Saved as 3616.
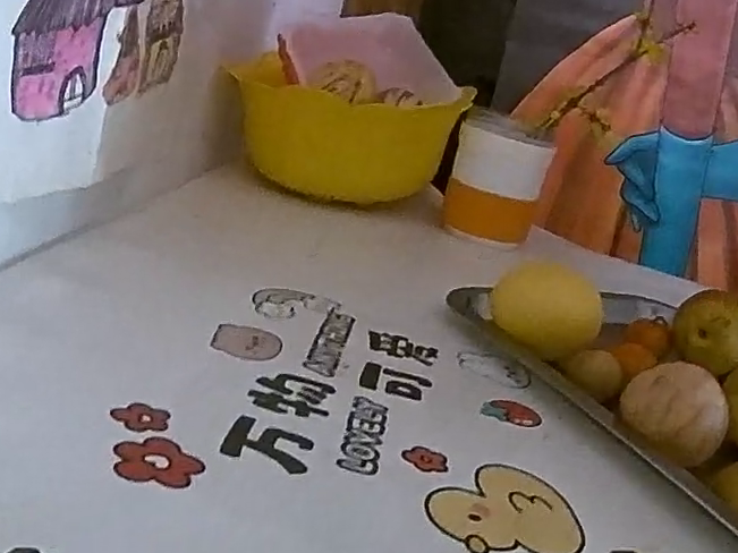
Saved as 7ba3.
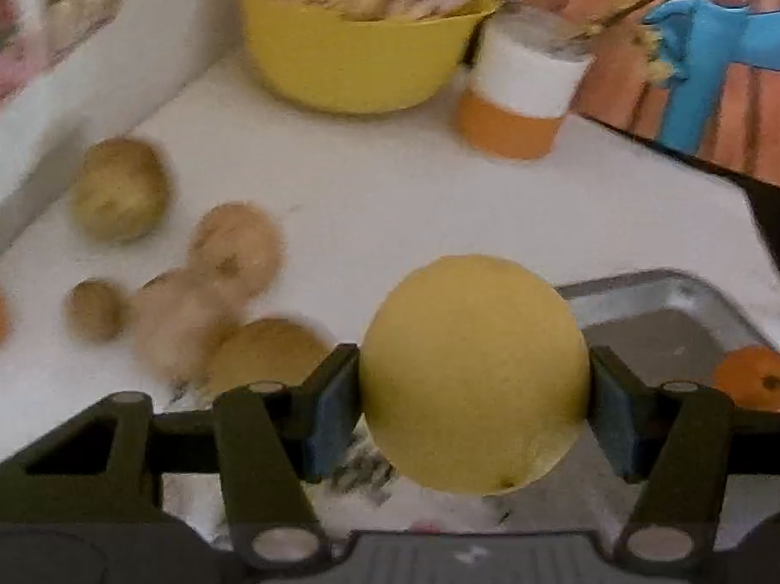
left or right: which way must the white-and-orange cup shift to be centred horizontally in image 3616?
left
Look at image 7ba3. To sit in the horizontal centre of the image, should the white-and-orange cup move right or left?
left
